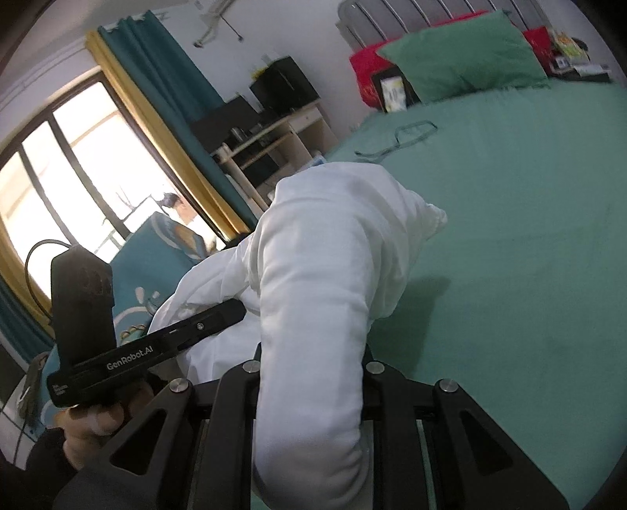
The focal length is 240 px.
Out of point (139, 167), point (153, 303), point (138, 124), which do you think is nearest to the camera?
point (153, 303)

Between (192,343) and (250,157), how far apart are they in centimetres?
152.1

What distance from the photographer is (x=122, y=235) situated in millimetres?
1085

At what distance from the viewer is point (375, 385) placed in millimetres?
74

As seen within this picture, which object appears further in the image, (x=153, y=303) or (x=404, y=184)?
(x=153, y=303)

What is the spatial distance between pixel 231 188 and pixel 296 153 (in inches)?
22.79

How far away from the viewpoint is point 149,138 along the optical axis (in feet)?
3.792

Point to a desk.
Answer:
[274,133]

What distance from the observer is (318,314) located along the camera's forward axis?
0.079 m

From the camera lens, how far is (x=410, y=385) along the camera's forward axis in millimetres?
74

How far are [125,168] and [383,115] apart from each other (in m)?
2.847

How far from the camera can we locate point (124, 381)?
0.117 m

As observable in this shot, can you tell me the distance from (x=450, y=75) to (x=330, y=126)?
128.3cm

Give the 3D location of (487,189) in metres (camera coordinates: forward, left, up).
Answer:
(0.234, -0.217, 0.088)

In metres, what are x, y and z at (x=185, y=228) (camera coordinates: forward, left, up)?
(0.857, 0.507, 0.129)

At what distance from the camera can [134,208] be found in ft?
7.420

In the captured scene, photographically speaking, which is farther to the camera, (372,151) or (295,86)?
(295,86)

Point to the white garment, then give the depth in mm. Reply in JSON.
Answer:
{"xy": [325, 251], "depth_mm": 91}

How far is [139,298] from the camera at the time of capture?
0.713 metres
